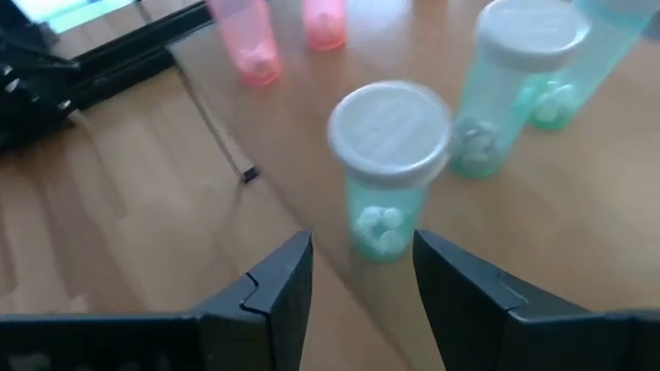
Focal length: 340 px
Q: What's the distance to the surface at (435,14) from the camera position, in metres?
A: approx. 0.195 m
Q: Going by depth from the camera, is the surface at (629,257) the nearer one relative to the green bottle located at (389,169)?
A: no
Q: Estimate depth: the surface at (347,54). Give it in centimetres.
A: approx. 18.2 cm
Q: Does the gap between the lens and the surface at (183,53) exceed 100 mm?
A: yes
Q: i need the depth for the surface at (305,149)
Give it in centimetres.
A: approx. 14.9 cm
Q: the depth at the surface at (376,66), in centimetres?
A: approx. 17.6 cm
